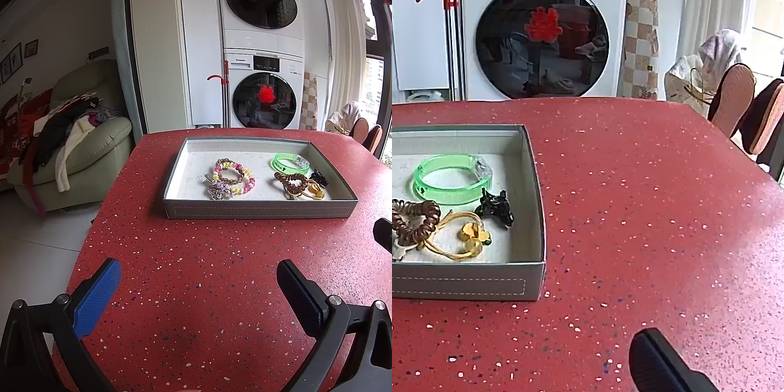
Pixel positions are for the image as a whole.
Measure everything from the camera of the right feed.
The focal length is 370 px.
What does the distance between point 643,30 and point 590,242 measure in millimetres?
1335

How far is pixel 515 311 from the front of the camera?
0.236 meters

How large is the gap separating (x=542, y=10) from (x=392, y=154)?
3.492 ft

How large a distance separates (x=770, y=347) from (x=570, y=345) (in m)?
0.158

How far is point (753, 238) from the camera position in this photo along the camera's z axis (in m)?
0.355

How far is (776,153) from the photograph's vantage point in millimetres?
1215

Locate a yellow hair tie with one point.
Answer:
[462, 235]

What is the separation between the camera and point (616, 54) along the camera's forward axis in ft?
4.580

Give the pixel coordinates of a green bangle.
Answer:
(451, 178)

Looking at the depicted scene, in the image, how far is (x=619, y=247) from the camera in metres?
0.310

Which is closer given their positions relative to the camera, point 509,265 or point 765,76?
point 509,265

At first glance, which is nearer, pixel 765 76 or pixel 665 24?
pixel 665 24

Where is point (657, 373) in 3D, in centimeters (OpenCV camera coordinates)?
(2.0, 4.4, 8.8)

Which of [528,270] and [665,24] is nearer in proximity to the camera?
[528,270]

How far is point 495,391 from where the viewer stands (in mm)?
185

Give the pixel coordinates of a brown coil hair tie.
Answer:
(413,220)

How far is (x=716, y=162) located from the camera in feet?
1.574

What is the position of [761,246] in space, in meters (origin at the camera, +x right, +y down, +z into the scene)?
(0.179, 0.045, 0.346)

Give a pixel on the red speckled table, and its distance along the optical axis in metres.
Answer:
[664,237], 0.332 metres

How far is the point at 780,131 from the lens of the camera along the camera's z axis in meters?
1.164

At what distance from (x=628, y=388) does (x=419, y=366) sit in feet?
0.416
